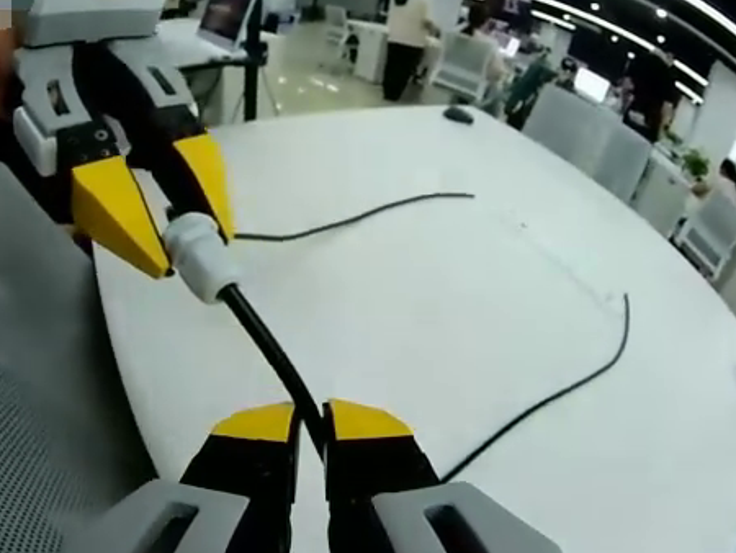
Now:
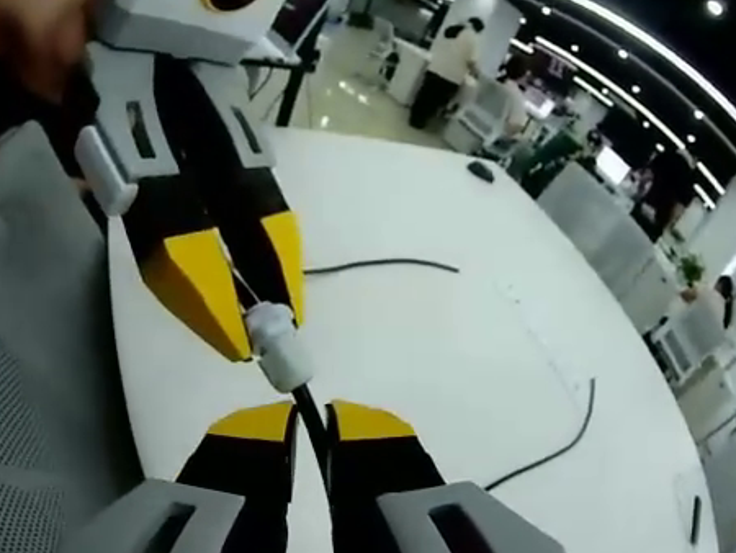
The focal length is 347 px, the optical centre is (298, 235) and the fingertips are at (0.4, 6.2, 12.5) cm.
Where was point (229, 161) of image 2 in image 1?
[145, 107]
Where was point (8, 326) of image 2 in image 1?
[3, 347]
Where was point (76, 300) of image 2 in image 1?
[71, 319]
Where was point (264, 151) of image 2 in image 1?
[180, 95]
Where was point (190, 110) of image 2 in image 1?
[108, 79]
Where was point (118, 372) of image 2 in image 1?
[122, 379]
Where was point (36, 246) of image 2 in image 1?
[21, 271]
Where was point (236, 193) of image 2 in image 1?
[155, 134]
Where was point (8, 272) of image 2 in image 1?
out of view
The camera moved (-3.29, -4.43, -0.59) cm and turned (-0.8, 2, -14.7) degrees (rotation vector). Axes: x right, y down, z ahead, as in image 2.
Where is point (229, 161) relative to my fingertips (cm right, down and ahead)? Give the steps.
Match in image 1: (145, 107)
Lens distortion: too large to triangulate
Estimated depth ≈ 13.8 cm
Right of the camera ≈ -2.8 cm
Down from the camera ≈ -3.1 cm
Offset = (right, down, depth) − fingertips = (-2.8, -3.1, 13.8) − (0.4, 6.2, 12.5) = (-3.2, -9.3, 1.3) cm
Between the fingers? no
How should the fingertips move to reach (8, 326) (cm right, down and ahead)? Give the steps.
Match in image 1: (3, 347)
Lens distortion: too large to triangulate
Estimated depth ≈ 17.3 cm
Right of the camera ≈ -20.2 cm
Down from the camera ≈ 6.3 cm
Offset = (right, down, depth) − fingertips = (-20.2, 6.3, 17.3) − (0.4, 6.2, 12.5) = (-20.6, 0.1, 4.8) cm
Between the fingers? no
